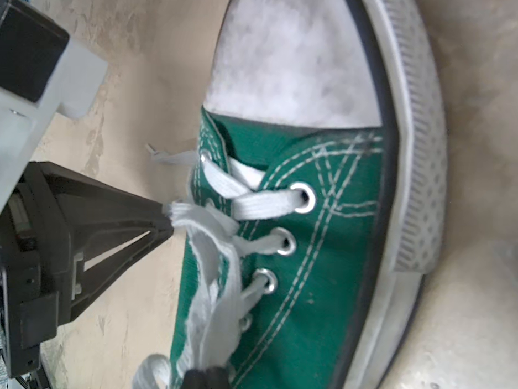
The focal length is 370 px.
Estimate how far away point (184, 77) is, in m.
0.228
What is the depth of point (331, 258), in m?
0.111
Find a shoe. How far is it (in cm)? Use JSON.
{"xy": [311, 217], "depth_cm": 11.4}
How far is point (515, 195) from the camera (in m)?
0.100
